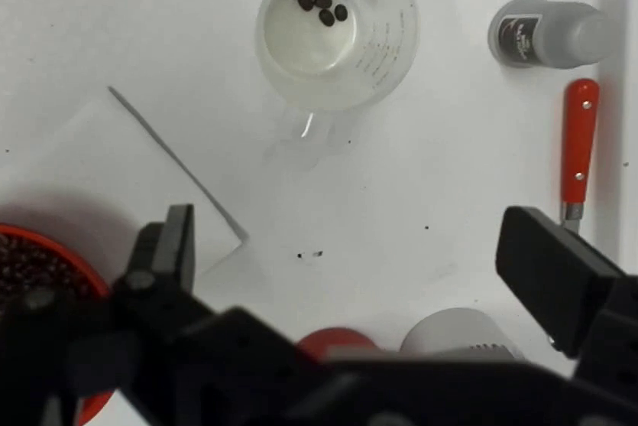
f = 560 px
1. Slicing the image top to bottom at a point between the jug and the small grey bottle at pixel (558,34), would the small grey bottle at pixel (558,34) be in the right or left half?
right
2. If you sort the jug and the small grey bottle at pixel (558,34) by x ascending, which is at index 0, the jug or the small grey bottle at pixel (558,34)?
the jug
